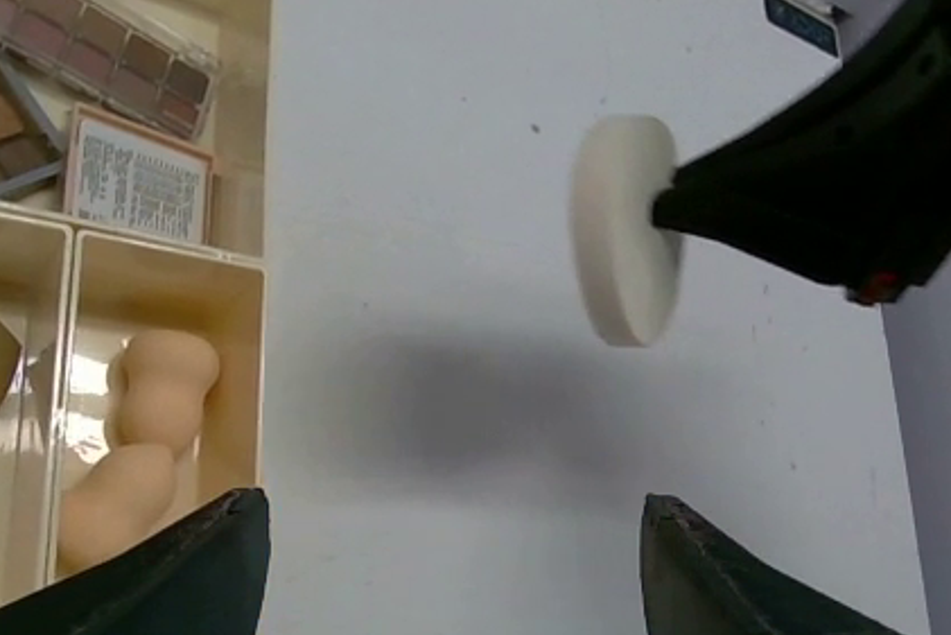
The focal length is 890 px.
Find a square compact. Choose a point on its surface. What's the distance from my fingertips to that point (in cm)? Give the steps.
Where the fingertips would meet: pixel (450, 510), depth ≈ 14.9 cm
Square compact: pixel (138, 177), depth ≈ 38.8 cm
Forward = object depth - fingertip depth = 38.8 - 14.9 = 23.9 cm
Right of the fingertips ≈ -14.6 cm
Down from the fingertips ≈ -11.9 cm
Total distance = √(forward² + right² + down²) = √(23.9² + (-14.6)² + (-11.9)²) = 30.4 cm
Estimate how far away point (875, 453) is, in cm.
73.1
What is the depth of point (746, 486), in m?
0.625
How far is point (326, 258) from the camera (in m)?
0.462
